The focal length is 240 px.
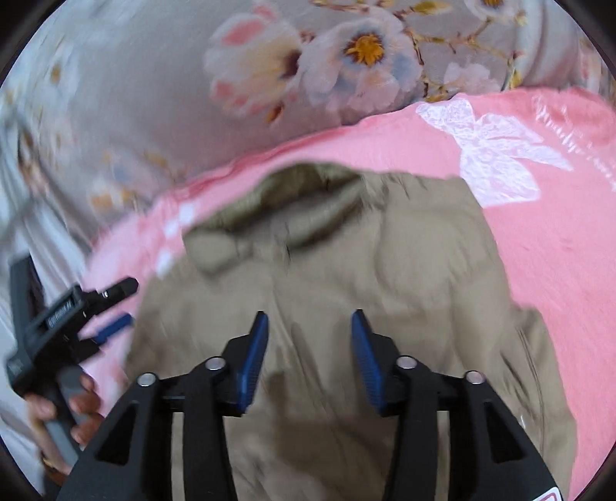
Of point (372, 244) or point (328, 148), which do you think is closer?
point (372, 244)

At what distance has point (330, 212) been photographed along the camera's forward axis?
22.9 cm

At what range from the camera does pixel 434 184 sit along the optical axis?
0.201 m

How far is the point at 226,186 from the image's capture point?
1.530ft

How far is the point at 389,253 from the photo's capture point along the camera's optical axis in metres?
0.177

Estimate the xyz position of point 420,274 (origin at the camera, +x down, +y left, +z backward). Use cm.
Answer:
(1.0, -7.8, -15.4)

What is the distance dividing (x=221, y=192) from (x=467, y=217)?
451mm

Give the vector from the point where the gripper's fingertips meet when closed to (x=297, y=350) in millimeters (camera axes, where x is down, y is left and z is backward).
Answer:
(34, 11, -45)

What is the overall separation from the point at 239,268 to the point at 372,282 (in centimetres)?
16.1

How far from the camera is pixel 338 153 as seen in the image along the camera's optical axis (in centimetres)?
34.7

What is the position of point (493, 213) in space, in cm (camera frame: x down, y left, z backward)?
(-4.8, -19.0, -18.9)

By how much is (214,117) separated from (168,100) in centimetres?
9.9

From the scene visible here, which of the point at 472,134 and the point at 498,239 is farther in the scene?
the point at 472,134

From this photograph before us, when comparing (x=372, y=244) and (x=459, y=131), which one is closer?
(x=372, y=244)

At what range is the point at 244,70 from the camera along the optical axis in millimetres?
275

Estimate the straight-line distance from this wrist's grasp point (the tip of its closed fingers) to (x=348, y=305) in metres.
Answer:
0.057

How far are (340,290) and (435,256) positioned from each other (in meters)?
0.079

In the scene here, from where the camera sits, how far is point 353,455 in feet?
0.341

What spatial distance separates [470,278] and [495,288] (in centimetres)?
2.2

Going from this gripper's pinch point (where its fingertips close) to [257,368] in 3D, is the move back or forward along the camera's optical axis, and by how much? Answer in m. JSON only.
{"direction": "back", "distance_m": 0.040}

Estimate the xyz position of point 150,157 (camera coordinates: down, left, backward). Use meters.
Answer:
(-0.231, 0.362, -0.418)

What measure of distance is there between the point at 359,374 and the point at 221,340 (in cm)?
13.5

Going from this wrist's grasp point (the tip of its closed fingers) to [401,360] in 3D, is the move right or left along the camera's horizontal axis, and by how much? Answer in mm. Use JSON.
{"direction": "right", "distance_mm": 33}

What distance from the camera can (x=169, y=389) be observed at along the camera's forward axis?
0.066 metres

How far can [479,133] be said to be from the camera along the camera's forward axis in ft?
0.846

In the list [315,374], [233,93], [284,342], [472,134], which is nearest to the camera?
[315,374]

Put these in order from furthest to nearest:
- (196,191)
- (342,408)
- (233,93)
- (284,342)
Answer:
(196,191) → (233,93) → (284,342) → (342,408)
